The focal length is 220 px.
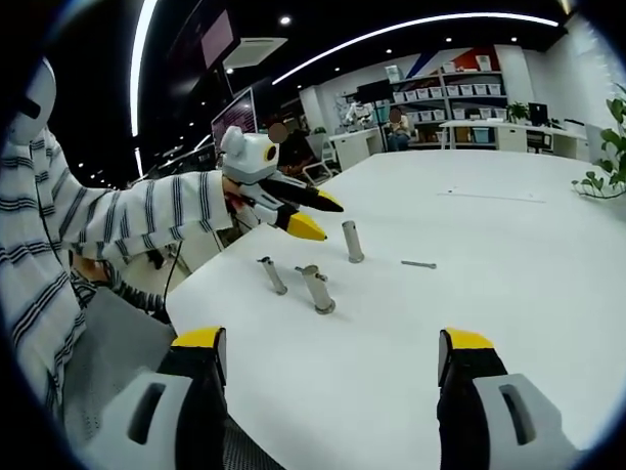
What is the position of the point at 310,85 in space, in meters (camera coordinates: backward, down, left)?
(-5.215, -4.325, 0.117)

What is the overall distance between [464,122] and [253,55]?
11.275 feet

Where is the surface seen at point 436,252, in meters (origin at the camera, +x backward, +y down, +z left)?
(-0.290, 0.026, -0.186)

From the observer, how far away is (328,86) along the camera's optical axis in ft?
17.006

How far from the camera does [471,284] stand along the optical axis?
0.213 meters

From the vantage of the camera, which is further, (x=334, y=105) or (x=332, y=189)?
(x=334, y=105)

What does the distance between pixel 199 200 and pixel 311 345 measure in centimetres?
25.5

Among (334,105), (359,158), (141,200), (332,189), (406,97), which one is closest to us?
(141,200)

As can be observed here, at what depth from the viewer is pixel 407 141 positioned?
12.684 feet

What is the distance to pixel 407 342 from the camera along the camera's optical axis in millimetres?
186

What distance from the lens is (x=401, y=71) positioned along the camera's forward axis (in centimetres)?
413.9

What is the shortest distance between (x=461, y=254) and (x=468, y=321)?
4.78 inches

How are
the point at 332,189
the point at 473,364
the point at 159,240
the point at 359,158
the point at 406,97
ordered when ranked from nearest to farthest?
the point at 473,364
the point at 159,240
the point at 332,189
the point at 359,158
the point at 406,97

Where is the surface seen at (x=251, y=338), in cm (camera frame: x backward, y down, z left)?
(-25.7, 13.6, 8.3)

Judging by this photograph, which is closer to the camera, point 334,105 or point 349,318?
point 349,318

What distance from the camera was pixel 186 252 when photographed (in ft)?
6.436

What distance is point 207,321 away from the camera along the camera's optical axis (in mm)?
310

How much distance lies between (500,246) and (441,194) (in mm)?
245

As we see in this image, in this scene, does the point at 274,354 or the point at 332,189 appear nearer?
the point at 274,354

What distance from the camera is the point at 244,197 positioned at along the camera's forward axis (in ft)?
0.945

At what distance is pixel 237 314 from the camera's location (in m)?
0.306

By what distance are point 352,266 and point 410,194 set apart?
0.298 meters

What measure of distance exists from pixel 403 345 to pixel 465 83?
573.5 centimetres
